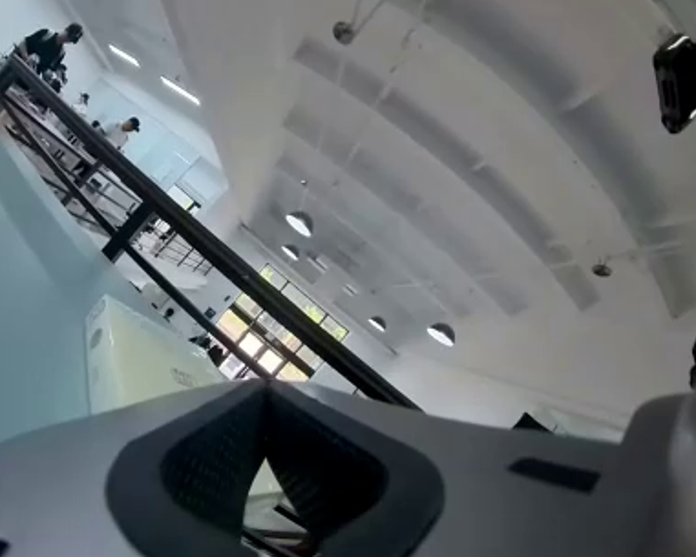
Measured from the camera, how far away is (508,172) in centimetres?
280.9

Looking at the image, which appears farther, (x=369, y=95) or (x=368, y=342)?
(x=368, y=342)

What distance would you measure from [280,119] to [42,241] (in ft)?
13.848

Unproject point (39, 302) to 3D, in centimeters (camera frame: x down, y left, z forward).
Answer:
(4.8, 42.4, 23.5)

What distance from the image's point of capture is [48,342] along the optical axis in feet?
0.694

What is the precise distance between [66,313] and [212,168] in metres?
5.160

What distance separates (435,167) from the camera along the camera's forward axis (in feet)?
10.878

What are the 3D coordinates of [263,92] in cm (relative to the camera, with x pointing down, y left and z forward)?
(-242.6, 96.8, 299.2)

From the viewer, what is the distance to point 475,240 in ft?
13.235

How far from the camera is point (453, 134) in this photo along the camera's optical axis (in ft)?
9.232

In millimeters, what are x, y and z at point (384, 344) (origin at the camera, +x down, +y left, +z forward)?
(1688, -965, 7296)

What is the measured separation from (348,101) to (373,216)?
7.149 ft

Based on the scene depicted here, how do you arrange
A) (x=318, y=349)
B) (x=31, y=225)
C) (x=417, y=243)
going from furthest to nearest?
(x=417, y=243) → (x=318, y=349) → (x=31, y=225)

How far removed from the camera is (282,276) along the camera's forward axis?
6442 millimetres

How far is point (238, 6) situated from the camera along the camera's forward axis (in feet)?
5.471

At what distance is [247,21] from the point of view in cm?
188.3

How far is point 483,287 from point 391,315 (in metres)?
2.675

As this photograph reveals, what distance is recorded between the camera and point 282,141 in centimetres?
438.1

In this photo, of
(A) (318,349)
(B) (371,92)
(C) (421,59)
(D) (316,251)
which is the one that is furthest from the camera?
(D) (316,251)

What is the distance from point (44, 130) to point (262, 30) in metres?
2.312

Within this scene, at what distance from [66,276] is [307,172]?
4.886 metres

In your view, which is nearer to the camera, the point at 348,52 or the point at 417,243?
the point at 348,52

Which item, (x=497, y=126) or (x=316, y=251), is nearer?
(x=497, y=126)
